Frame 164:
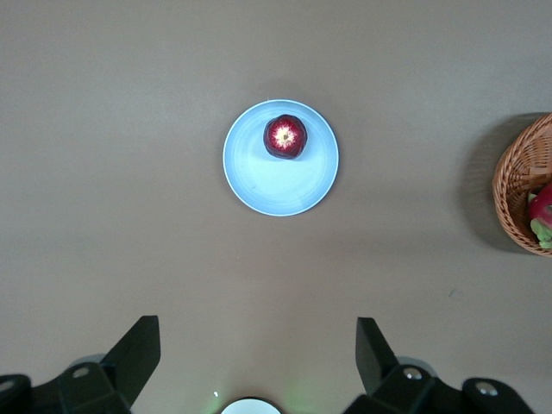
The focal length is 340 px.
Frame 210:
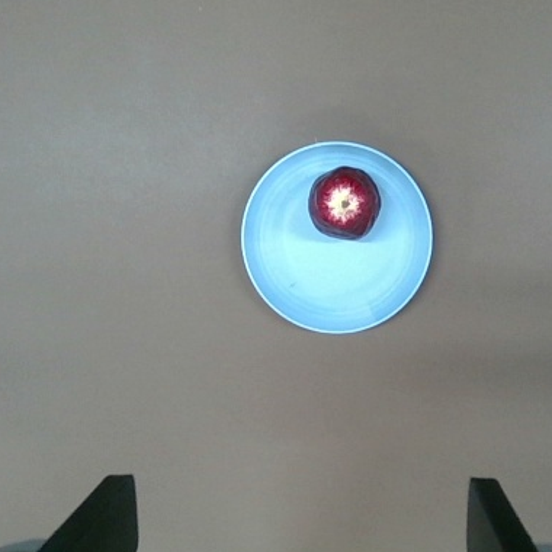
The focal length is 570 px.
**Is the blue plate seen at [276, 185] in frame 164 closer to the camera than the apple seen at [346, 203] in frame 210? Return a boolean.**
false

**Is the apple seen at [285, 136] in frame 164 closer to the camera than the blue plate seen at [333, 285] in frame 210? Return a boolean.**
true

